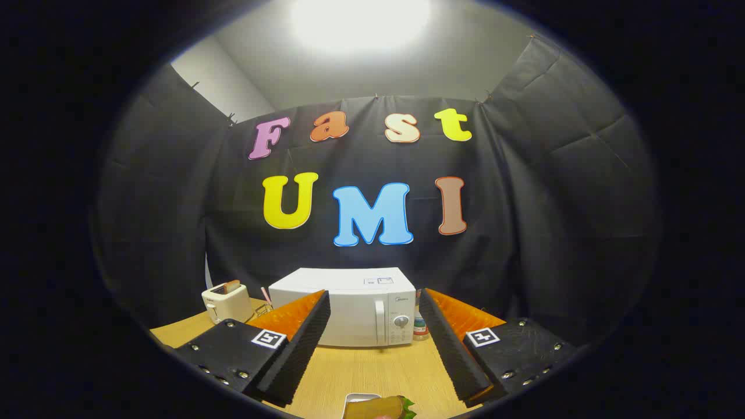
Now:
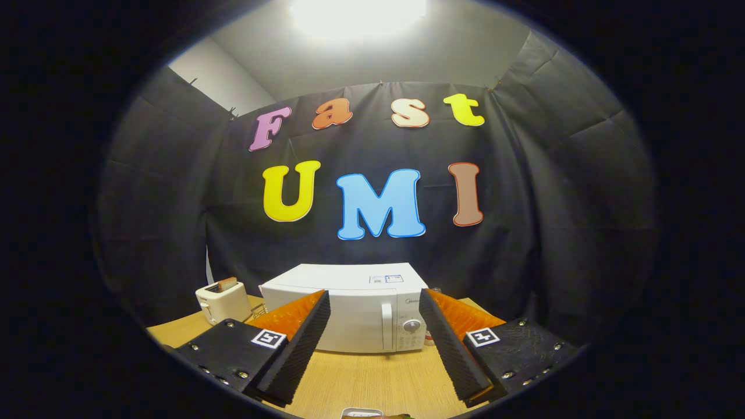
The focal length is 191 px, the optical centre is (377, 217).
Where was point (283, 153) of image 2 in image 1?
[282, 164]
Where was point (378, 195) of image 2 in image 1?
[371, 207]
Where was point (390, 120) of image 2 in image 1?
[383, 135]
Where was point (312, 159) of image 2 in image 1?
[310, 170]
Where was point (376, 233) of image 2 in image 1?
[368, 240]
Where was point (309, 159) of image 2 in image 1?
[307, 170]
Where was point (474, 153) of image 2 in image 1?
[460, 168]
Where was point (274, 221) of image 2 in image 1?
[274, 228]
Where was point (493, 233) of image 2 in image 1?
[476, 241]
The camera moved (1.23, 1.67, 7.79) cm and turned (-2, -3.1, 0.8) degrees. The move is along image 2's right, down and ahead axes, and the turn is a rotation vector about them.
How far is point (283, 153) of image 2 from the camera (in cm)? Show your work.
Match in image 1: (282, 164)
Lens distortion: too large to triangulate
Depth ≈ 84.5 cm
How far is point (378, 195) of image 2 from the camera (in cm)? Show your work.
Match in image 1: (371, 207)
Lens distortion: small
Corrected for the turn = (371, 207) rotated by (2, 3.1, -0.8) degrees = (381, 200)
Shift in y = 200 - 195 = 5 px, too small to triangulate
Depth ≈ 76.8 cm
